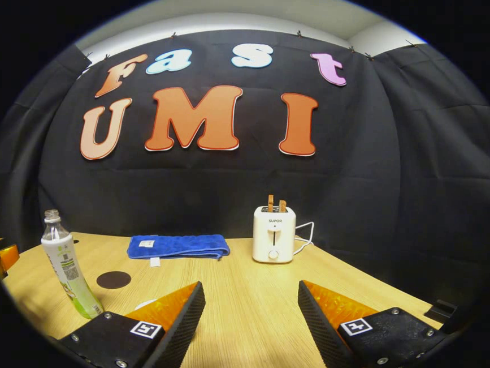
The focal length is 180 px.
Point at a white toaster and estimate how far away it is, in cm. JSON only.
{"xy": [273, 234], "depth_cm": 52.9}
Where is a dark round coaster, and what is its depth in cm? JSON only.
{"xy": [113, 278], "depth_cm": 34.3}
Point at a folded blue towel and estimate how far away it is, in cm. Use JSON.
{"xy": [177, 246], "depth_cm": 59.6}
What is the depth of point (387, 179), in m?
0.68
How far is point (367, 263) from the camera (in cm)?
75.0
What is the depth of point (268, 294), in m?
0.36
